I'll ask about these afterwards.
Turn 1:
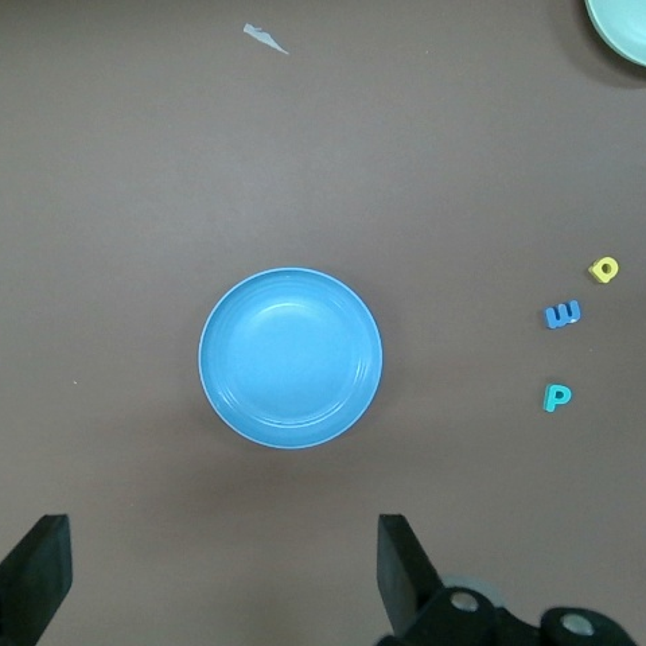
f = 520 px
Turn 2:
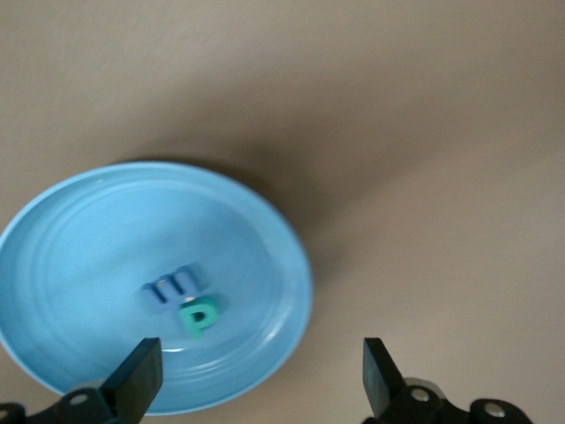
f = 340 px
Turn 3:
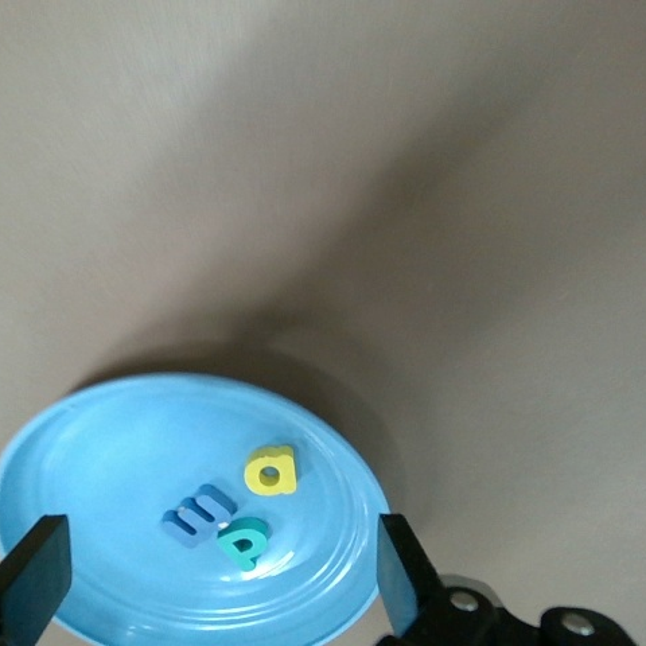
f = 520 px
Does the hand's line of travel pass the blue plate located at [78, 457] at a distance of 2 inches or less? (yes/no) no
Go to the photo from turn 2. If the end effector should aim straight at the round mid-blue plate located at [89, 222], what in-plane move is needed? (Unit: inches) 4.4 left; 2.1 up
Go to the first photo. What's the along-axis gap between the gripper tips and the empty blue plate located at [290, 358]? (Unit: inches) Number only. 16.4
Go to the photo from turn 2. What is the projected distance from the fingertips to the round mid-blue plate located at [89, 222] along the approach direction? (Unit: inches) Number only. 2.0
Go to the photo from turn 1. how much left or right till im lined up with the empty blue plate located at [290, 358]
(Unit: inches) 1.7 right
